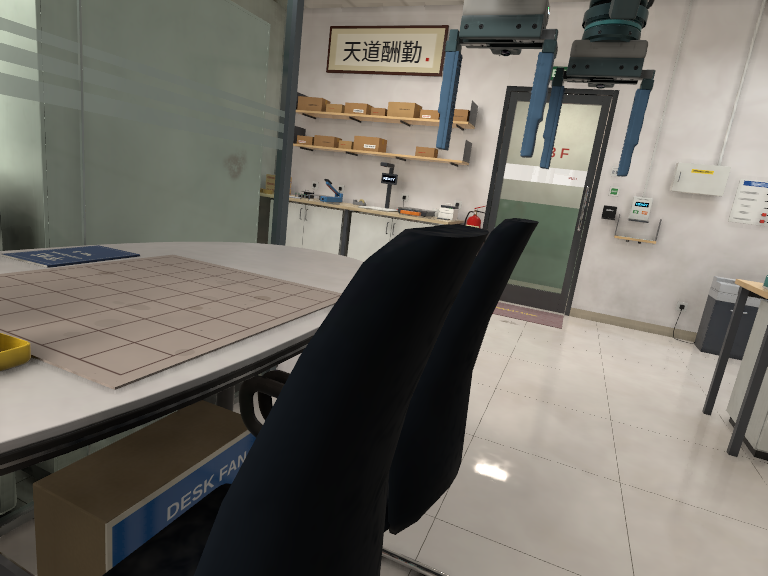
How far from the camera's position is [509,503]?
1.623 m

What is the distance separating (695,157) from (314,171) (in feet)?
12.546

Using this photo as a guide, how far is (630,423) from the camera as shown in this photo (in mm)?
2370

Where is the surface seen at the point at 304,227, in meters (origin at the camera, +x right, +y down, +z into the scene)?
(-0.849, -0.646, 4.871)

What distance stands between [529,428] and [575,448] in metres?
0.216

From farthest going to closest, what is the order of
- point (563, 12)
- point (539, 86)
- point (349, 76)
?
point (349, 76) → point (563, 12) → point (539, 86)

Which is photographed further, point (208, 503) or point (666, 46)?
point (666, 46)

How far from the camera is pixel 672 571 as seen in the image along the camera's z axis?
140.5 centimetres

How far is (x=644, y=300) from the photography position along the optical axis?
4276 millimetres

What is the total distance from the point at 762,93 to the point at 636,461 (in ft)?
11.486

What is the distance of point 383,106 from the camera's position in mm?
4963

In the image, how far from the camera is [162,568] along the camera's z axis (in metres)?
0.651

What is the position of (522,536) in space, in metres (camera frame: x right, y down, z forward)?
(0.447, 0.802, 1.471)

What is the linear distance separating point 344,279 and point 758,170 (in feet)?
13.854

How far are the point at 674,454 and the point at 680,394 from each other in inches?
35.80

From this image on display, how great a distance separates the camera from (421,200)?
4963 mm

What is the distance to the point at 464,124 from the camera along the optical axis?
173.33 inches

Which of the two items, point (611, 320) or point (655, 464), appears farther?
point (611, 320)

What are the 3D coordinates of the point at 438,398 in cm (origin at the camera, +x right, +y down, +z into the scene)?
(9.8, 19.9, 82.1)

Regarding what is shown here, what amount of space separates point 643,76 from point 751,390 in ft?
7.255

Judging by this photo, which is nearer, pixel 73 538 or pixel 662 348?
pixel 73 538

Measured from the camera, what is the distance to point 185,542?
2.297ft

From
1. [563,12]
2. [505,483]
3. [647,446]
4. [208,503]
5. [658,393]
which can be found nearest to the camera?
[208,503]
